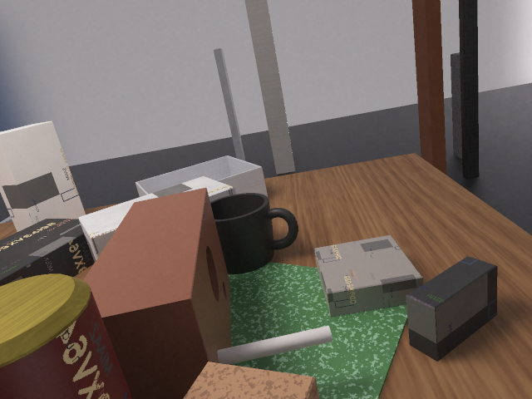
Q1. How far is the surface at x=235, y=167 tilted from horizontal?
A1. about 90 degrees

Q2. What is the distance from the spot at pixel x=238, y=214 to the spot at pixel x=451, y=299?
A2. about 251 mm

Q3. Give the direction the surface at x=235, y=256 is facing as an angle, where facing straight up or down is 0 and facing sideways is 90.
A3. about 83 degrees

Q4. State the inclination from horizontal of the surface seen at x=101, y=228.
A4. about 0 degrees

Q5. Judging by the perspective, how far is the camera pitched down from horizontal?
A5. about 19 degrees

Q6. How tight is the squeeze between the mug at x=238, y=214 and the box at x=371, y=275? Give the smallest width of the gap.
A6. about 30 mm

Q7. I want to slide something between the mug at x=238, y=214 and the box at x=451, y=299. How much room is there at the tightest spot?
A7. about 153 mm

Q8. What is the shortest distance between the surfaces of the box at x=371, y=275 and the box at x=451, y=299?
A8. about 21 mm

